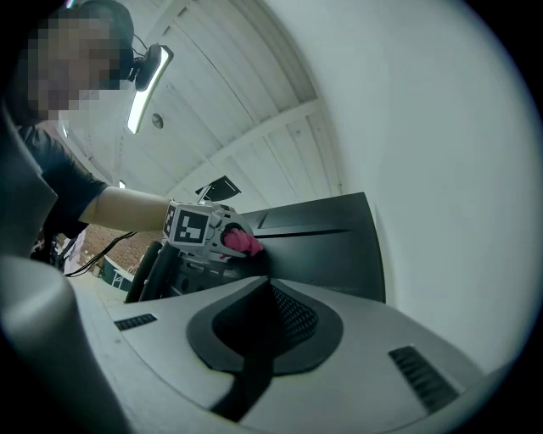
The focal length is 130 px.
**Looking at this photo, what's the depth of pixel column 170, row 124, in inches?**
About 48.9 in

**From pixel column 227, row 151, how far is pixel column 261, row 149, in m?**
About 0.417 m

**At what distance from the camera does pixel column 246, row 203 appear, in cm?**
About 235.4 cm

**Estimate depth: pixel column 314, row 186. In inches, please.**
About 70.0 in

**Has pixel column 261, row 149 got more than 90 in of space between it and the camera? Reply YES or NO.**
NO

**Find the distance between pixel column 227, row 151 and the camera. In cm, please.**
About 142.7 cm

